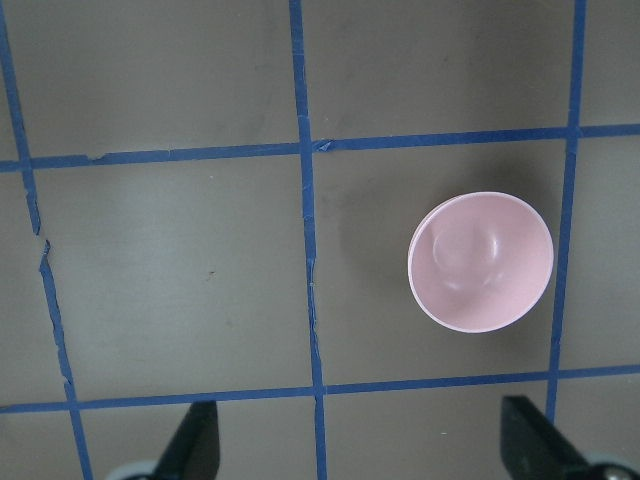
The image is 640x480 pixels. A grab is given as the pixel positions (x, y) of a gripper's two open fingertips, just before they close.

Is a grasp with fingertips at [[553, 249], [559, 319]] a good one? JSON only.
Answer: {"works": false, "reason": "misses"}

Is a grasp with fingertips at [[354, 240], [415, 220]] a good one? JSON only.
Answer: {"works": false, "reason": "finger_hits_object"}

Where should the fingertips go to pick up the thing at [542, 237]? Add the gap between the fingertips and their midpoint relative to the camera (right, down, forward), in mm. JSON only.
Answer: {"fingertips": [[470, 264], [476, 333]], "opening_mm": 67, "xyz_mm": [136, 52, 415]}

